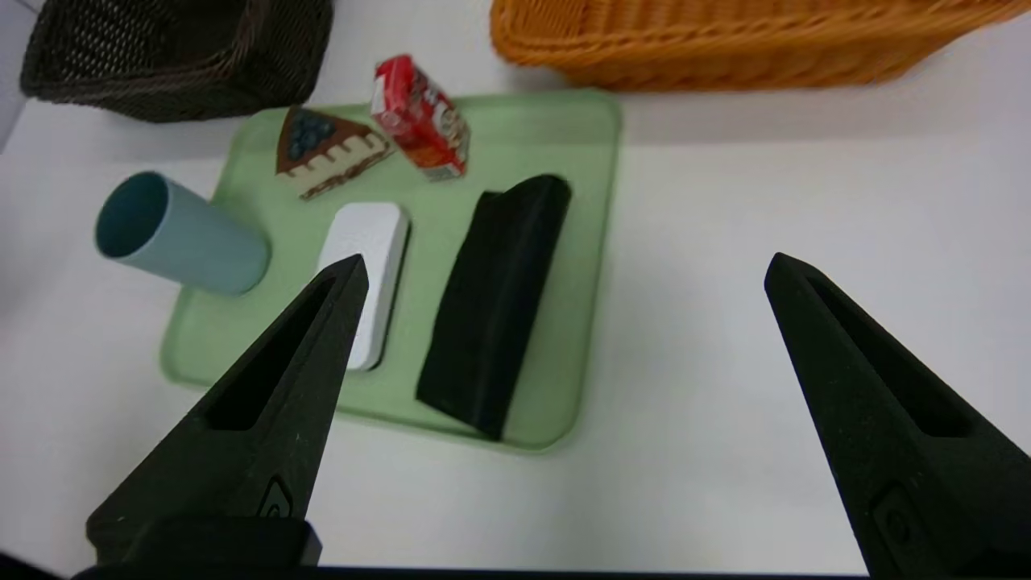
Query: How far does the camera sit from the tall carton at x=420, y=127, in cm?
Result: roughly 36.0 cm
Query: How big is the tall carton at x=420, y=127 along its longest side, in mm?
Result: roughly 98 mm
